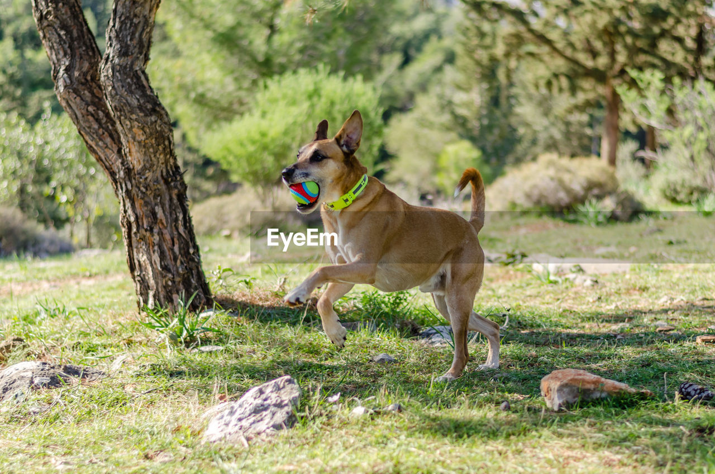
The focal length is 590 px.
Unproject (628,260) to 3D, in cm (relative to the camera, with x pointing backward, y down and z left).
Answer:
(-876, 34, -399)

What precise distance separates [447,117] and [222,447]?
126ft

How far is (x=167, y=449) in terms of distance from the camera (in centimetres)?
305

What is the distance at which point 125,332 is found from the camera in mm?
5137

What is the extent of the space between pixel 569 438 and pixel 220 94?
2352 centimetres

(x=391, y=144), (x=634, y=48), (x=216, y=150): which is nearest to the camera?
(x=216, y=150)

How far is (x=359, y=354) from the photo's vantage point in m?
4.57

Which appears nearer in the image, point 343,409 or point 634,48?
point 343,409

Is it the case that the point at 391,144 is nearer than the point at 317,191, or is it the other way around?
the point at 317,191

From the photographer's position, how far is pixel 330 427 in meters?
3.15

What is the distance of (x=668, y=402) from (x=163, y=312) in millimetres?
3895

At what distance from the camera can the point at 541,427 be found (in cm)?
308

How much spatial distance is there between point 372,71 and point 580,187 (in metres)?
16.2

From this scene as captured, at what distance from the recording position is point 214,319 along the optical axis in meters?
5.11

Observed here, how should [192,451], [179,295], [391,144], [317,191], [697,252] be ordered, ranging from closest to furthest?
[192,451] < [317,191] < [179,295] < [697,252] < [391,144]

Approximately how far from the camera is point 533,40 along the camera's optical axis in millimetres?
22484

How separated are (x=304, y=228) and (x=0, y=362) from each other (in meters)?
10.00

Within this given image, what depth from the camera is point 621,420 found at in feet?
10.2

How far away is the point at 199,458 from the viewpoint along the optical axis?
291 cm

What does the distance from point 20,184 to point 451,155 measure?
2340 centimetres

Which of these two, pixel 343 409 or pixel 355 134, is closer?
pixel 343 409

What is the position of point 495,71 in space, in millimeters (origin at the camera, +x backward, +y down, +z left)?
(-37062, -10338, -8595)

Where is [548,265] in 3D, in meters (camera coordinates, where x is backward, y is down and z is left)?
(-8.36, 0.40, -2.69)
